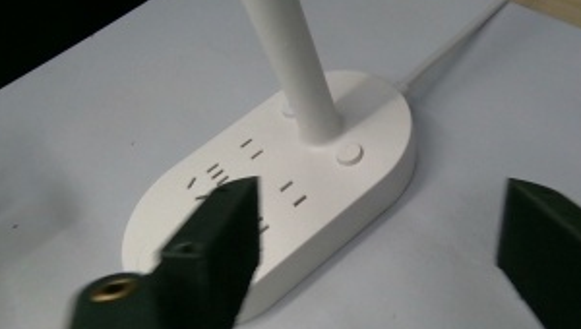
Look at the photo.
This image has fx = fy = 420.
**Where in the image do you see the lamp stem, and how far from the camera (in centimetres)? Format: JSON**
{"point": [287, 37], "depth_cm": 18.2}

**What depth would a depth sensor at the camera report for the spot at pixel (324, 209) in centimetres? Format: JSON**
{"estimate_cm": 21.2}

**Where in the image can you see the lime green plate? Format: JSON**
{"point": null}

